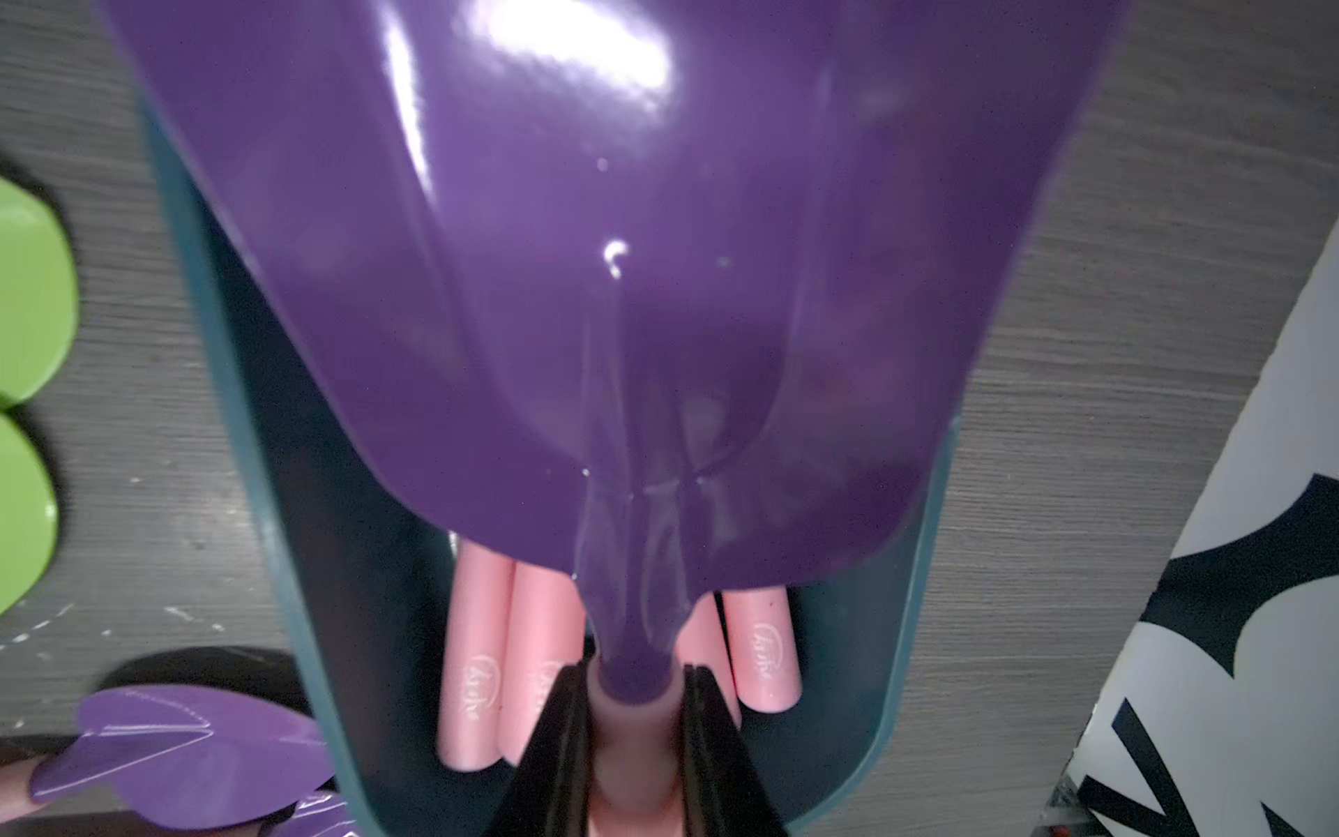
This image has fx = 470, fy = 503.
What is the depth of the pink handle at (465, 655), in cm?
15.4
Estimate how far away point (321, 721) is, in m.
0.12
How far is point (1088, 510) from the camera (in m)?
0.23
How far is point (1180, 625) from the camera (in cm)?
30.2
